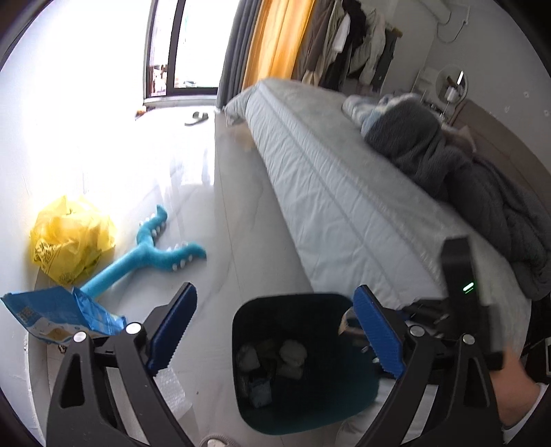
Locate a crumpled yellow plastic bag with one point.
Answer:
(69, 240)

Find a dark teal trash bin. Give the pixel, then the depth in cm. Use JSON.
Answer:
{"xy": [303, 405], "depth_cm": 38.3}

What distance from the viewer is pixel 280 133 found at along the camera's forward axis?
24.25 inches

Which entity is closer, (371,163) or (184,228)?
(371,163)

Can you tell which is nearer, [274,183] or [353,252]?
[353,252]

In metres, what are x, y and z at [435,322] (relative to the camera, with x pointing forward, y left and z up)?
(0.153, -0.164, -0.096)

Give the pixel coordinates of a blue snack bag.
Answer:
[58,316]

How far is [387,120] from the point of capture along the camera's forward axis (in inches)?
13.93

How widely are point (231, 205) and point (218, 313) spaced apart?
0.449 metres

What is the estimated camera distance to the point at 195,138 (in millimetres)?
1178

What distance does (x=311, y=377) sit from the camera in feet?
1.445

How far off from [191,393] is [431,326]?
1.723 feet

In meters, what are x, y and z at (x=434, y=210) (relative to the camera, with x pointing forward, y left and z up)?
(0.308, -0.296, 0.033)

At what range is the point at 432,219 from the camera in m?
0.281

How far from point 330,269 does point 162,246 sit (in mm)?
544

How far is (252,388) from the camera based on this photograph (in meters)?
0.396

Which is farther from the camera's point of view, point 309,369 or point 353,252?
point 309,369

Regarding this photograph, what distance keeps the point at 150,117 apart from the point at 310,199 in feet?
5.353

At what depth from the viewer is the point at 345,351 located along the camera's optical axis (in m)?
0.347

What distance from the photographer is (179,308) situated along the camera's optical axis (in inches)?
3.38
